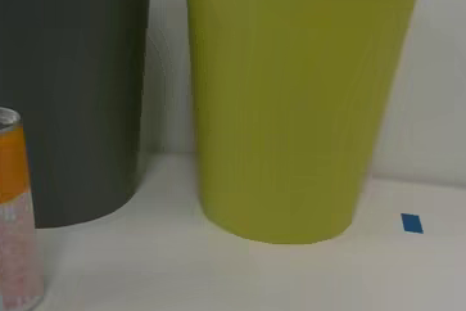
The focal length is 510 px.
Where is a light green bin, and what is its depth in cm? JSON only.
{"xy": [292, 94], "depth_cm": 38.7}
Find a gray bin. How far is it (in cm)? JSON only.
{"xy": [69, 43], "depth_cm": 37.6}
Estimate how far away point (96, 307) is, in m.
0.36
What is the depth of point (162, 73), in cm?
57.8
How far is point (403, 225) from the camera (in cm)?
50.9
